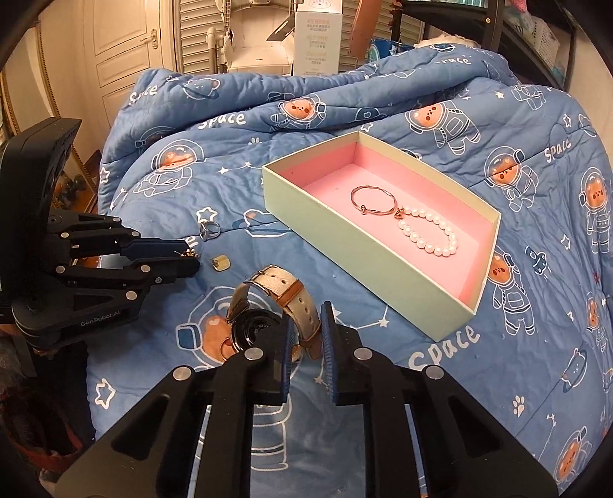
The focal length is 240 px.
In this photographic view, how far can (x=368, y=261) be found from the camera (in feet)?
0.525

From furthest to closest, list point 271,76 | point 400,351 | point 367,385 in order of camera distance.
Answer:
point 271,76 > point 400,351 > point 367,385

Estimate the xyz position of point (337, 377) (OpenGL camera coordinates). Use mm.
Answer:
(10, -42, -67)

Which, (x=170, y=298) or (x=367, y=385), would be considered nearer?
(x=367, y=385)

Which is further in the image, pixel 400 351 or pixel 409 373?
pixel 400 351

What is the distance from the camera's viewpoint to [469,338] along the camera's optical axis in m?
0.147

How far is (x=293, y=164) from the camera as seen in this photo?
8.69 inches

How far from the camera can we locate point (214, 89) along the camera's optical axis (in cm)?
27.3

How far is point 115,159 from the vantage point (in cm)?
26.8

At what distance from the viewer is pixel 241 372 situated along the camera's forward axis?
0.064 meters

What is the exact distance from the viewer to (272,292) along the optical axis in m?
0.105

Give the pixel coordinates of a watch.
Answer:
(284, 303)

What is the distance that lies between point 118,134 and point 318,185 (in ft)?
1.081

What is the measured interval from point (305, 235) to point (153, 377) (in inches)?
6.47

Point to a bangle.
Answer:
(374, 199)

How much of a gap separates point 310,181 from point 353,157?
3.21 inches

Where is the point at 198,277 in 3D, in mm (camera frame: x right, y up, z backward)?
(-85, -24, -172)

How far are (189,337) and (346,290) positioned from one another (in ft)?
0.396

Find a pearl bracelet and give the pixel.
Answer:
(431, 233)

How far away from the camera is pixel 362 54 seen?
0.566 meters
